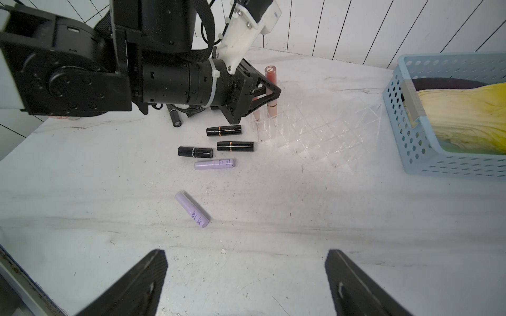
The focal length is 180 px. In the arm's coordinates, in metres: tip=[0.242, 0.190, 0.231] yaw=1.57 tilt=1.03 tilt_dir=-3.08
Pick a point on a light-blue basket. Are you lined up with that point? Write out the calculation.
Light-blue basket: at (426, 159)
Going straight down, the gripper lands at: (260, 270)
Offset right in the image ≈ 0.264 m
Offset up in the image ≈ 0.138 m
Image right, in the arm's axes = (cos(yaw), sin(yaw)) = (cos(1.57), sin(1.57)) = (0.001, 1.000)
Image up, in the arm's axes = (-sin(yaw), cos(yaw)) = (-1.000, 0.001)
Move = offset right × image right + offset up × image up = 0.264 × (0.001, 1.000) + 0.138 × (-1.000, 0.001) = (-0.138, 0.264) m
Goal = tip + move = (0.242, 0.190) + (-0.138, 0.264) = (0.104, 0.454) m
Distance to move = √((-0.138)² + 0.264²) = 0.298 m
Lined up (within 0.02 m)? 0.298 ≥ 0.02, so no
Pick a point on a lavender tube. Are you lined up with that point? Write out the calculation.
Lavender tube: at (194, 212)
Going straight down, the gripper lands at: (260, 270)
Offset right in the image ≈ -0.116 m
Offset up in the image ≈ 0.084 m
Image right, in the arm's axes = (cos(yaw), sin(yaw)) = (cos(1.57), sin(1.57)) = (0.001, 1.000)
Image up, in the arm's axes = (-sin(yaw), cos(yaw)) = (-1.000, 0.001)
Move = offset right × image right + offset up × image up = -0.116 × (0.001, 1.000) + 0.084 × (-1.000, 0.001) = (-0.084, -0.116) m
Goal = tip + move = (0.242, 0.190) + (-0.084, -0.116) = (0.158, 0.074) m
Distance to move = √((-0.084)² + (-0.116)²) = 0.143 m
Lined up (within 0.02 m)? 0.143 ≥ 0.02, so no
